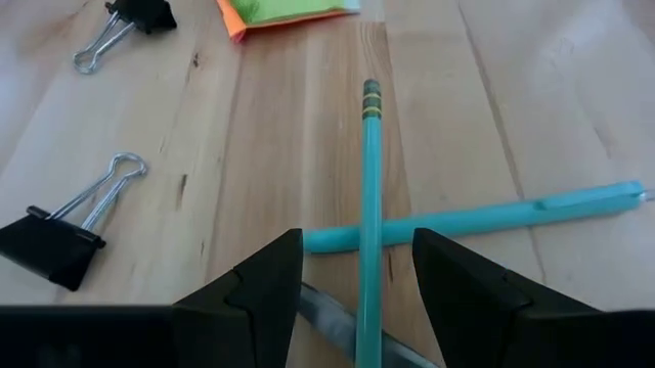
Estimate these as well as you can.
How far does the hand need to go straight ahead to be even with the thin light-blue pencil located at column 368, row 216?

Approx. 1.6cm.

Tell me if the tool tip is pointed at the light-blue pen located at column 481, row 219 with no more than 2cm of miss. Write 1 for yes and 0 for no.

0

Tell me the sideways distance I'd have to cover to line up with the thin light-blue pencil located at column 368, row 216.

Right: 0.4cm.

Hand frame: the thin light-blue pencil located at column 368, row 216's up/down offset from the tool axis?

Up: 0.3cm.

